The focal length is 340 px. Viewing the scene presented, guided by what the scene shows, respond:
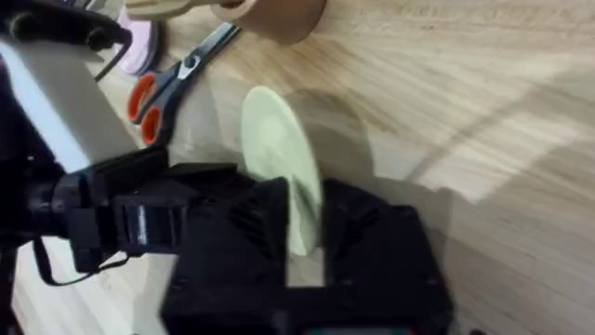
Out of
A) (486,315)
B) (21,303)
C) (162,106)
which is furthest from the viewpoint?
(21,303)

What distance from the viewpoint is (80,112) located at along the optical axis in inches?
9.01

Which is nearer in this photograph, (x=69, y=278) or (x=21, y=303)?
(x=69, y=278)

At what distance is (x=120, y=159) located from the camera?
0.755 ft

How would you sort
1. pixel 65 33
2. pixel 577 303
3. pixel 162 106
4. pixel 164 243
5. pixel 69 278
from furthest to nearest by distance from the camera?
pixel 69 278
pixel 162 106
pixel 65 33
pixel 164 243
pixel 577 303

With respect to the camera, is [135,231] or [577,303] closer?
[577,303]

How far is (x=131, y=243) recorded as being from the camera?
0.691 feet

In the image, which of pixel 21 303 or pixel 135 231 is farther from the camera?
pixel 21 303

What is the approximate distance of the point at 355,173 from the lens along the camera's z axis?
224 mm

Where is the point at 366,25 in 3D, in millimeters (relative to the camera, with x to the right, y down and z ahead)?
(42, -89, 219)

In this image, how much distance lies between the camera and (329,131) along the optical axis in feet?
0.78

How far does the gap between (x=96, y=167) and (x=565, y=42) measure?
0.861 ft

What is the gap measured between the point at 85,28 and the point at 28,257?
23.98 inches

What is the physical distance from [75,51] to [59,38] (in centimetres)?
1.9

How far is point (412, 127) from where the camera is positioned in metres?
0.20

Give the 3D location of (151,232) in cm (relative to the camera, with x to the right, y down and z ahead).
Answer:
(-9.1, 4.2, 20.6)

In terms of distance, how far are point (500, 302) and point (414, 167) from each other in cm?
8.2

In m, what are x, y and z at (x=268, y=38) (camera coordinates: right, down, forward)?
(-0.025, -0.092, 0.251)

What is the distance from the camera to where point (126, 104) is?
41.5 cm

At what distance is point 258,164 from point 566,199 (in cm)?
17.7

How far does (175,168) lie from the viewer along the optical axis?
0.871ft

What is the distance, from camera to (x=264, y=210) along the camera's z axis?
0.516 ft
